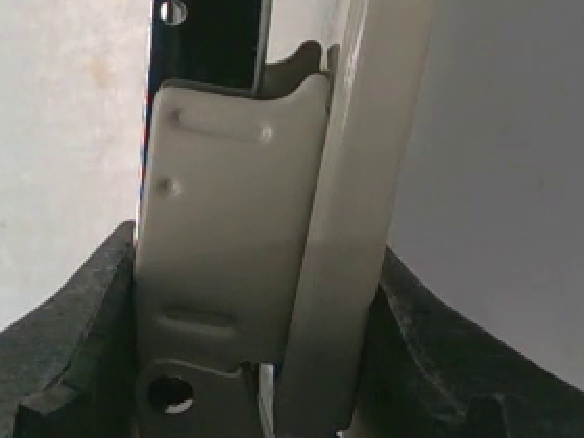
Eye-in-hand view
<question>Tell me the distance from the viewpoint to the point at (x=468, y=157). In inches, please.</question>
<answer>About 5.8 in.</answer>
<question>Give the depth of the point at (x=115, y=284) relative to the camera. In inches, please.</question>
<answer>About 4.4 in.</answer>
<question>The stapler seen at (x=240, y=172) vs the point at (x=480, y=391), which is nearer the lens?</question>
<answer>The point at (x=480, y=391).</answer>
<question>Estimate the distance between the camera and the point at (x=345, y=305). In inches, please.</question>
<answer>About 4.4 in.</answer>
